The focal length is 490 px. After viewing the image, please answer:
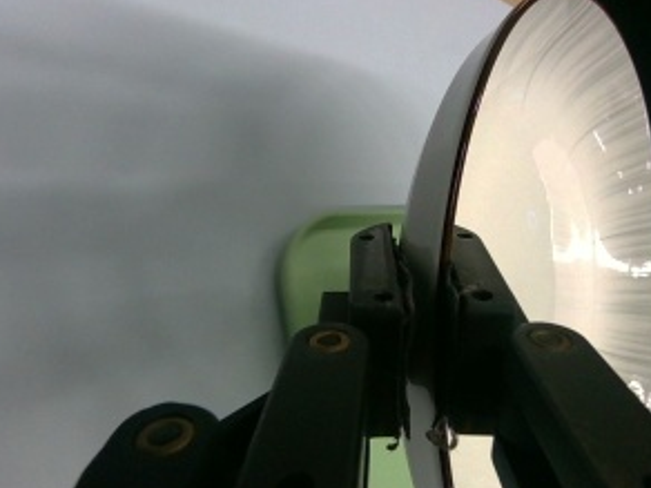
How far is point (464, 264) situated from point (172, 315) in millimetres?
137

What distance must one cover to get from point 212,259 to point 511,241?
122 millimetres

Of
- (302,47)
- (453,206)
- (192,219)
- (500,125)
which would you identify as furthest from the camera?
(302,47)

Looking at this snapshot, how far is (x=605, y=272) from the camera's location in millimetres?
198

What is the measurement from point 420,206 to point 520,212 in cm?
10.3

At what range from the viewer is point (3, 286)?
162mm

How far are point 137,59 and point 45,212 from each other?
0.076m

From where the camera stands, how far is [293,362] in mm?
68

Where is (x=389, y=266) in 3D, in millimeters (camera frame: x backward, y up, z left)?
(-94, -4, -13)

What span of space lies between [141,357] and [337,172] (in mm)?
137

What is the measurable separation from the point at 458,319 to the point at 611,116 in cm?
14.9

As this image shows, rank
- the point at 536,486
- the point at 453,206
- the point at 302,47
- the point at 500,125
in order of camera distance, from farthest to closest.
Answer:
the point at 302,47
the point at 500,125
the point at 453,206
the point at 536,486

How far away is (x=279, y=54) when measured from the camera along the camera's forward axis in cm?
25.7

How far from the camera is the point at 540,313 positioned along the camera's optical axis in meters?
0.189

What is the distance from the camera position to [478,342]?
76 mm

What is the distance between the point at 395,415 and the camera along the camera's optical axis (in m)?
0.082

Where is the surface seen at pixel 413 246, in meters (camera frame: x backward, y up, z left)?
(-0.098, 0.000, -0.018)

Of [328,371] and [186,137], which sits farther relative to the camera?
[186,137]

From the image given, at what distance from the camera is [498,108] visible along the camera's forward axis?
16.4cm

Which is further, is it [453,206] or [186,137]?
[186,137]

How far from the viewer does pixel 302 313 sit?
0.228 m

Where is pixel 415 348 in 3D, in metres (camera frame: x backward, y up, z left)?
(-0.089, -0.019, -0.017)
